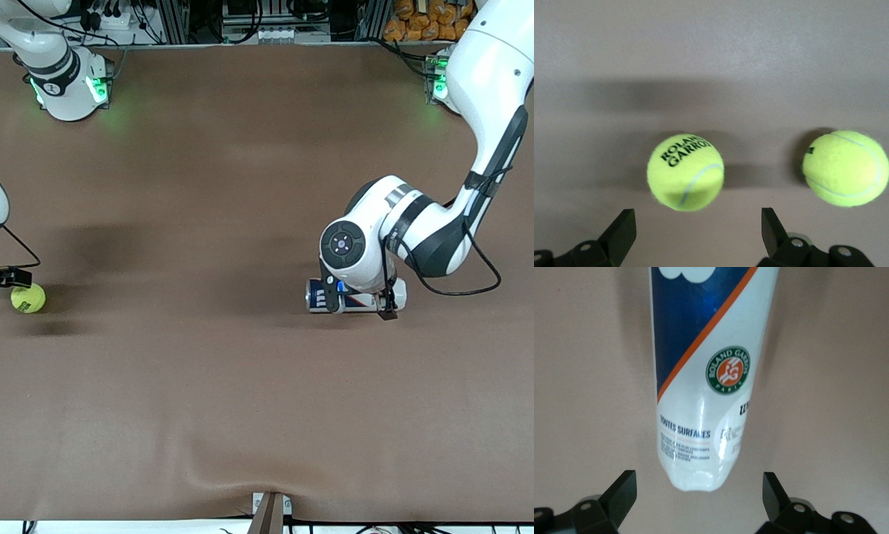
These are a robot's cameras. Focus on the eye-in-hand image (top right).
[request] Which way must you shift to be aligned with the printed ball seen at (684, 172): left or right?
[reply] The answer is left.
